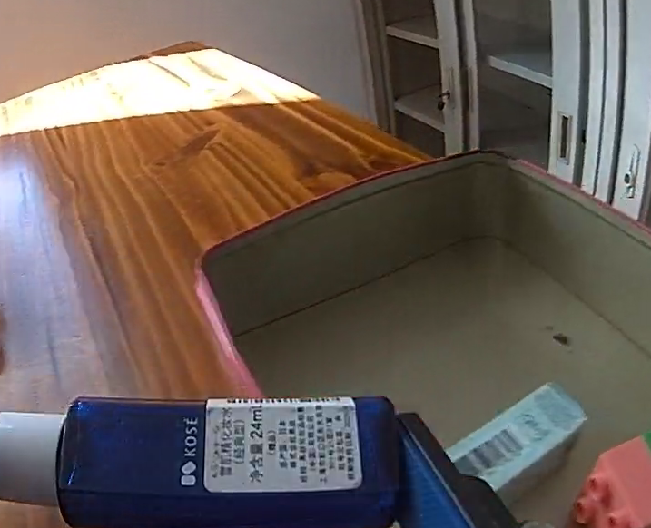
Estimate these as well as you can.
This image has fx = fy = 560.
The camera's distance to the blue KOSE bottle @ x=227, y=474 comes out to 3.9 inches.
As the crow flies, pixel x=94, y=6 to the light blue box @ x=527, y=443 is 53.0 inches.
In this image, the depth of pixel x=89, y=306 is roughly 12.0 inches.
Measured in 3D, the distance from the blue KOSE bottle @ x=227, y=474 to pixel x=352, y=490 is 0.9 inches.
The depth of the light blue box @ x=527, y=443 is 7.1 inches.
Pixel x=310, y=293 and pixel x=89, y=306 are 5.2 inches apart.
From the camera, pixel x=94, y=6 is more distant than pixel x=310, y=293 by 35.0 inches.
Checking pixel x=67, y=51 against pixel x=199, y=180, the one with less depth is pixel x=199, y=180.
